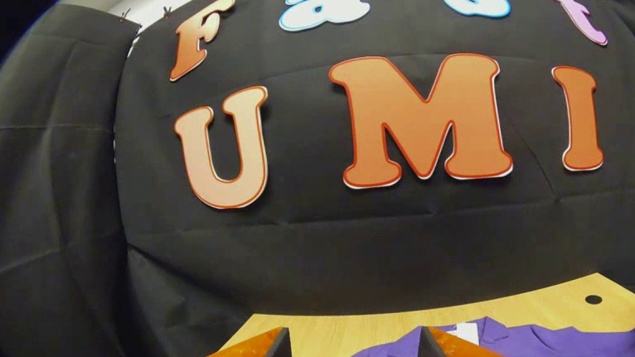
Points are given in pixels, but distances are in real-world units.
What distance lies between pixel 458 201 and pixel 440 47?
0.416 metres

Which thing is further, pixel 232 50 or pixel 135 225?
pixel 135 225

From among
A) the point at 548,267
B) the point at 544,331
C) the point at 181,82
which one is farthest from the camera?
the point at 181,82

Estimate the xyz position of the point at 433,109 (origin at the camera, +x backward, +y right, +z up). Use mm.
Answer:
(-515, 240, 176)

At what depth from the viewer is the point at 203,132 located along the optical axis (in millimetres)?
690

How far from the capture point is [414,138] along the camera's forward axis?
534 millimetres

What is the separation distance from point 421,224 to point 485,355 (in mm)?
520

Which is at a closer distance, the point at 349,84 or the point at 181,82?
the point at 349,84

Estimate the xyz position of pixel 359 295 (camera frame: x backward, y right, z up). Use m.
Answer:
(-0.649, 0.109, -0.360)

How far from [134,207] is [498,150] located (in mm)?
1116

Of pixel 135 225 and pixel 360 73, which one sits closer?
pixel 360 73

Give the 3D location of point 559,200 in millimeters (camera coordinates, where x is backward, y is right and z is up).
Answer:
(-461, 608, -32)

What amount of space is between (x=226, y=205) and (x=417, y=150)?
505 millimetres

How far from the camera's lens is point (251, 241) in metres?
0.688

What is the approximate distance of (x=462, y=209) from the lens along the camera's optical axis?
54.3 cm

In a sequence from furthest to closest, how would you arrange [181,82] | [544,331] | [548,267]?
[181,82], [548,267], [544,331]

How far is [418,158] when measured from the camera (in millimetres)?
539

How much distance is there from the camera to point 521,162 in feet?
1.572

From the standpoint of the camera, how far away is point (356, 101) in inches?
21.86

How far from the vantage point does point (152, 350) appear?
2.127 ft

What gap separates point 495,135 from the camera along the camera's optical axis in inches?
19.11

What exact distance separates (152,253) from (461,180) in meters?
1.002

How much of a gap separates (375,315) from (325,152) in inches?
20.66
